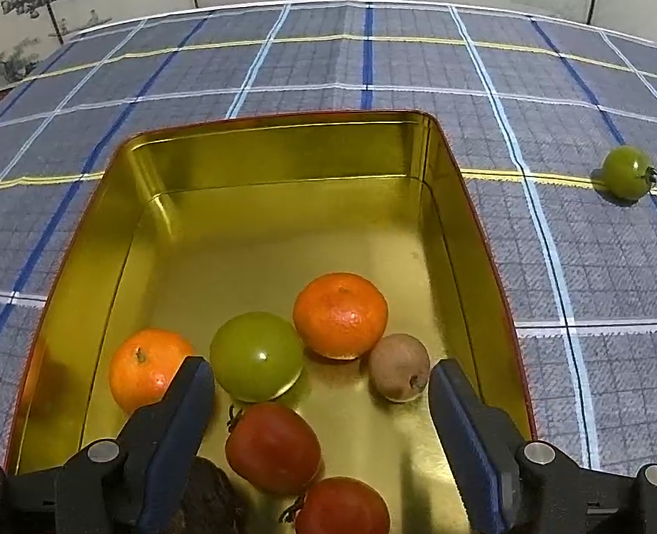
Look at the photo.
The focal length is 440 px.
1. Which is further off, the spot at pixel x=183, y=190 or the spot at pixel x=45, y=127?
the spot at pixel x=45, y=127
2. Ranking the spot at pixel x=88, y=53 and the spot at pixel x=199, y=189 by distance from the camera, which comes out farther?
the spot at pixel x=88, y=53
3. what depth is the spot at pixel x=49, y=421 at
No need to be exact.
142 mm
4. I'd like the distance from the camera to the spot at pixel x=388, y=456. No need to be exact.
162 mm
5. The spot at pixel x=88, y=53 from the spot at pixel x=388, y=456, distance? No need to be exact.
566 mm
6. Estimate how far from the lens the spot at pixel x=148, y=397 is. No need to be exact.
152 mm
